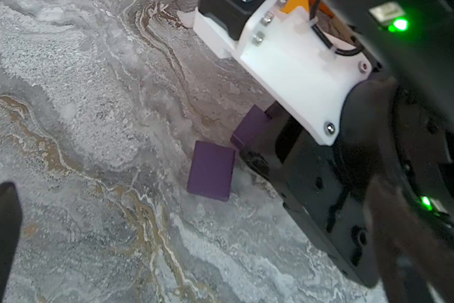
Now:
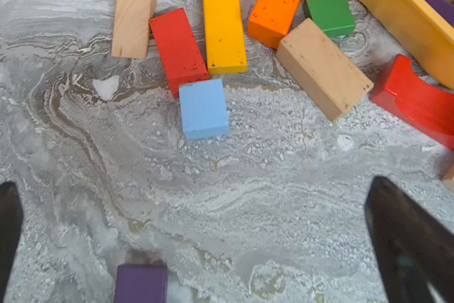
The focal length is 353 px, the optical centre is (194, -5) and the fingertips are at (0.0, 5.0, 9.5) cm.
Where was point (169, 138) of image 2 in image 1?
[238, 64]
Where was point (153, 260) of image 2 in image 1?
[223, 146]
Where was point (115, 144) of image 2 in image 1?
[193, 60]
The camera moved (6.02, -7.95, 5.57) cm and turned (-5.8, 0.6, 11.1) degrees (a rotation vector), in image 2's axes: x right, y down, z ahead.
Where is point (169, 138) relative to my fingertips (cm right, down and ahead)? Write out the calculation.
Same point in image 1: (238, 64)
Lens distortion: small
With the camera's turn undone = (238, 64) rotated by (5.8, -0.6, -11.1) degrees = (243, 18)
Disparity in y = 18 − 138 = -120 px
Pixels from centre = 18 − (-5) = 23 px
Depth = (focal length × move down − pixels from centre × move ahead) ÷ disparity = (353 × (-7.95) − 23 × 5.57) ÷ (-120) = (-2806.35 − 128.11) ÷ (-120) = -2934.46 ÷ (-120) = 24.5 cm
Right of the camera ≈ -1.8 cm
Down from the camera ≈ 9.4 cm
Offset = (right, down, depth) − fingertips = (-1.8, 9.4, 24.5) − (0.0, 5.0, 9.5) = (-1.8, 4.4, 15.0) cm
Between the fingers? no
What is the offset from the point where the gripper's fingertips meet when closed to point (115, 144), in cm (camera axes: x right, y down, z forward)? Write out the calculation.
Same point in image 1: (193, 60)
Lens distortion: small
With the camera's turn undone = (193, 60) rotated by (5.8, -0.6, -11.1) degrees = (198, 23)
Disparity in y = 23 − 144 = -121 px
Pixels from centre = 23 − (-5) = 28 px
Depth = (focal length × move down − pixels from centre × move ahead) ÷ disparity = (353 × (-7.95) − 28 × 5.57) ÷ (-121) = (-2806.35 − 155.96) ÷ (-121) = -2962.31 ÷ (-121) = 24.5 cm
Right of the camera ≈ -5.5 cm
Down from the camera ≈ 9.7 cm
Offset = (right, down, depth) − fingertips = (-5.5, 9.7, 24.5) − (0.0, 5.0, 9.5) = (-5.5, 4.7, 15.0) cm
Between the fingers? no
